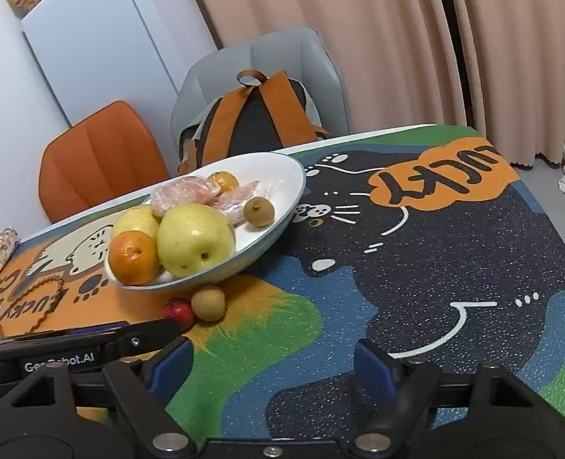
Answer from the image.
**Question:** Estimate the camera's range to the bowl near (286, 173).
**Answer:** roughly 0.324 metres

**Question:** Find the distance between the bowl near (286, 173) and the point at (216, 330).
**Answer:** roughly 0.163 metres

**Question:** Guess how far the point at (238, 116) is from the lens.
**Answer:** roughly 0.724 metres

**Question:** What's the distance to the small brown fruit near (259, 212) from the camera position?
**Answer:** roughly 0.295 metres

**Question:** How far off is the small brown fruit near (259, 212) from the point at (164, 107)?
**Answer:** roughly 0.939 metres

**Question:** Find which of the point at (549, 125) and the point at (164, 107) lies farther from the camera.
**Answer:** the point at (549, 125)

**Question:** Which of the point at (216, 330) and the point at (324, 12) is the camera farther from?
**Answer:** the point at (324, 12)

